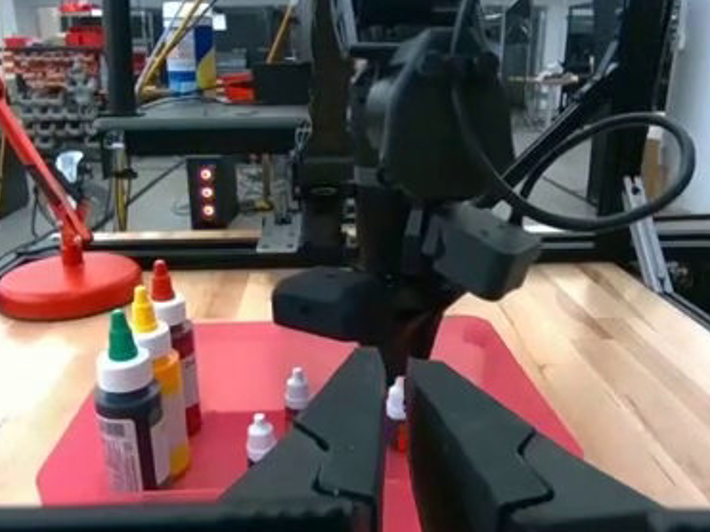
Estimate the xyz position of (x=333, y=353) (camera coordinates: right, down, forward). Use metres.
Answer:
(-0.015, 0.062, 0.443)

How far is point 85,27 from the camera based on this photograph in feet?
10.595

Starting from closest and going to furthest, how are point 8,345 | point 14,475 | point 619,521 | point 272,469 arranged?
point 619,521, point 272,469, point 14,475, point 8,345

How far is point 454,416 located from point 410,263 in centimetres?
24.1

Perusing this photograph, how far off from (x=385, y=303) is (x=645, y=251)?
1.354 ft

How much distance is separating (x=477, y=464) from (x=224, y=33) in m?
2.635

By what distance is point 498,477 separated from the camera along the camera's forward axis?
6.5 cm

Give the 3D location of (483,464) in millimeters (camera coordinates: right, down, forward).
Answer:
(14, 22, 68)

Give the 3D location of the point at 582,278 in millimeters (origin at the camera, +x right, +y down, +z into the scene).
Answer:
(215, 12, 589)

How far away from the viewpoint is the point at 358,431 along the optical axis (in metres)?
0.073

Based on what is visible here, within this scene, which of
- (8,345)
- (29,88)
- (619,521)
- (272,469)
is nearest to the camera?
(619,521)

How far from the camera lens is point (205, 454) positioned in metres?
0.341

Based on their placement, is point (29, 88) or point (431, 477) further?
point (29, 88)

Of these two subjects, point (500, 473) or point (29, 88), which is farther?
point (29, 88)

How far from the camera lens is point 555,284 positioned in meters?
0.578

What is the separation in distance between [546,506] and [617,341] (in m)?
0.450

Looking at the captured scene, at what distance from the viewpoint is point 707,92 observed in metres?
2.897

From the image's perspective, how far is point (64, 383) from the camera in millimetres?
402

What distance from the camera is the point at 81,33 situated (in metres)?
3.214

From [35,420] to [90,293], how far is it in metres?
0.199

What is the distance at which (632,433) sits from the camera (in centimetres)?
35.9

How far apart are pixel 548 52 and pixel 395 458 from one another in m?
3.680
